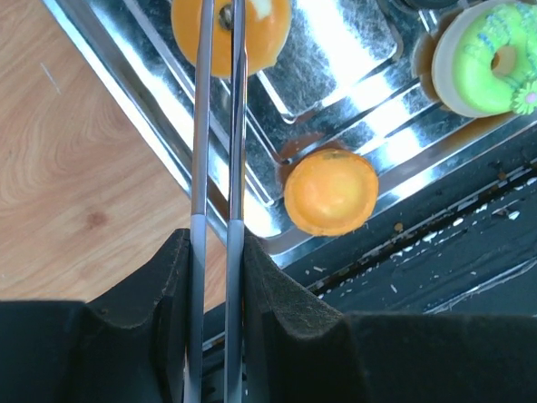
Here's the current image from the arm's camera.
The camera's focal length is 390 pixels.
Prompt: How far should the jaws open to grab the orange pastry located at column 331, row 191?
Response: 6.3 cm or so.

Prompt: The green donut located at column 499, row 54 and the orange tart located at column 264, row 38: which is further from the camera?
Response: It would be the green donut.

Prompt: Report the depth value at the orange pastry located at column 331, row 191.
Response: The camera is 26.0 cm from the orange pastry located at column 331, row 191.

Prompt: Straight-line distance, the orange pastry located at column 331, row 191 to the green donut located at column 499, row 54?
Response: My estimate is 12.8 cm.

